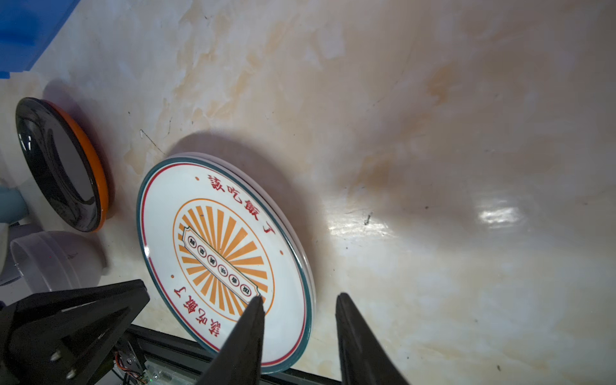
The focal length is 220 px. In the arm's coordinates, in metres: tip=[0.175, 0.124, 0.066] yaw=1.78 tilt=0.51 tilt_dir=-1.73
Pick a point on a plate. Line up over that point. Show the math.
Plate: pixel (221, 254)
Going straight down, the gripper lands at: (337, 242)
Error right in the picture: about -0.098 m
Error up in the picture: about -0.032 m
Picture right, in the arm's axes = (cos(yaw), sin(yaw)) = (cos(1.78), sin(1.78)) = (-0.208, 0.978)
Picture up, in the arm's axes = (-sin(yaw), cos(yaw)) = (-0.978, -0.208)
Move = error right * picture right + error up * picture up = -0.098 * (-0.208, 0.978) + (-0.032) * (-0.978, -0.208) = (0.052, -0.089) m
Goal = tip + move = (0.175, 0.124) + (0.052, -0.089) = (0.227, 0.035) m
Length of the move = sqrt(0.052^2 + (-0.089)^2) = 0.103 m
Lined up to begin with (within 0.02 m)? 0.103 >= 0.02, so no
